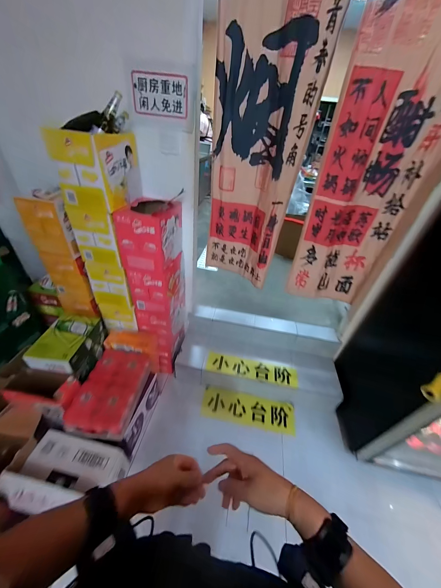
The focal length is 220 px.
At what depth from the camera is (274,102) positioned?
96.4 cm

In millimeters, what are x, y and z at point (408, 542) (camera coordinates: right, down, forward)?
(1058, 1398, 1227)

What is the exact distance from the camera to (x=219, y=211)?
1353 mm

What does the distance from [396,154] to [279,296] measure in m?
1.26

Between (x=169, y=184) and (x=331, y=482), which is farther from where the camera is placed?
(x=331, y=482)

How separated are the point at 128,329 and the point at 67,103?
144.2 centimetres

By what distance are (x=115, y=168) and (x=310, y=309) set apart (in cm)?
175.6

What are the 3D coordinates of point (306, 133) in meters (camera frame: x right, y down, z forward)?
(0.387, -0.720, 0.979)

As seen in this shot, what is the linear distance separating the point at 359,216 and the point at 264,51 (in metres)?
0.88

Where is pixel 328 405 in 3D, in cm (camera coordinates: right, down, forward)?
(77.6, 80.2, 156.3)

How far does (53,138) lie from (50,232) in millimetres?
463

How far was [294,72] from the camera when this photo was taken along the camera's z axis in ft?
2.82

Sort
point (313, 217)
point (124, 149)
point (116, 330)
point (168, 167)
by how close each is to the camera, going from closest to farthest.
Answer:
point (124, 149), point (168, 167), point (313, 217), point (116, 330)

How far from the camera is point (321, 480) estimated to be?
4.354ft

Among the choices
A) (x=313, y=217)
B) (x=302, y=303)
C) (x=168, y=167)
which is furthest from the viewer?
(x=302, y=303)

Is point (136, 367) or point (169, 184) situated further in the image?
point (136, 367)

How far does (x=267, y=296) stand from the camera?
6.838 feet

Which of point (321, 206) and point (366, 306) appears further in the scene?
point (366, 306)

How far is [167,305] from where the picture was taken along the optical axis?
127.6 centimetres

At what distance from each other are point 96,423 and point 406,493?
73.95 inches

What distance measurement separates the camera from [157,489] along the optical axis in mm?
375

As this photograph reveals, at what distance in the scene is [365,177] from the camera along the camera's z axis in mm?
1098

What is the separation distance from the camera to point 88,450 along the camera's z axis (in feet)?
3.45
